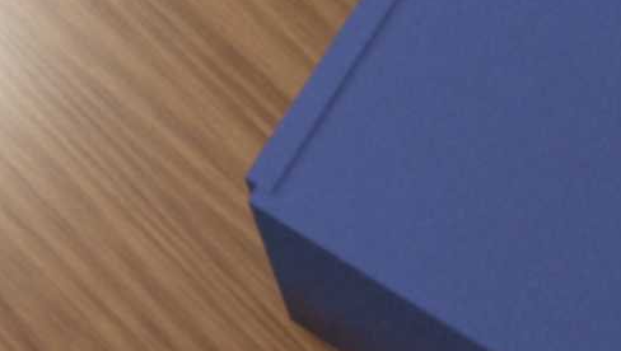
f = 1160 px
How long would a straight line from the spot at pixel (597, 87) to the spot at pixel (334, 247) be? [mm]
59 mm
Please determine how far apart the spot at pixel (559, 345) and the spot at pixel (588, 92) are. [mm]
49 mm
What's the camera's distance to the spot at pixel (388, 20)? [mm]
223 mm
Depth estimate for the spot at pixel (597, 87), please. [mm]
221 mm
